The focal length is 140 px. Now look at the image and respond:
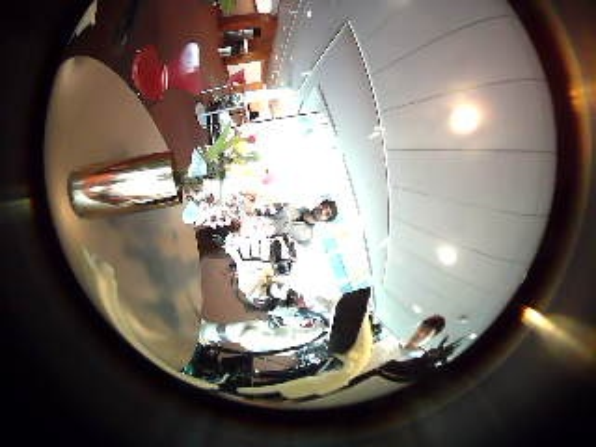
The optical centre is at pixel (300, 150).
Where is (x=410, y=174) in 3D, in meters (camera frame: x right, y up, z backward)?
(1.454, -0.300, -1.543)

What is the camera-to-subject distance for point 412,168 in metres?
1.50

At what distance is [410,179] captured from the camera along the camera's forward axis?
1.56m

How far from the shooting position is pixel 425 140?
1.24 metres

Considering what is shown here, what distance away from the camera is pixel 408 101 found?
134.1 centimetres

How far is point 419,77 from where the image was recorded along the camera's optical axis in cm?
108.7

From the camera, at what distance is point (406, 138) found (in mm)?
1509

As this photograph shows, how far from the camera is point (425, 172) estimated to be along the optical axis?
1303 mm

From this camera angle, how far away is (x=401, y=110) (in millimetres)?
1491

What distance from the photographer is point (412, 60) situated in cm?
109.1

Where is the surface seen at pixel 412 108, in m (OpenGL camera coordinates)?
(1.299, 0.492, -1.315)
